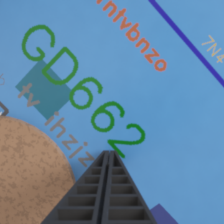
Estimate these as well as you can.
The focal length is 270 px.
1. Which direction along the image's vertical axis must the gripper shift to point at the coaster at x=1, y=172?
down
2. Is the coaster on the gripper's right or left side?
left
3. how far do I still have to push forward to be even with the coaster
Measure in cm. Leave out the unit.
0.8
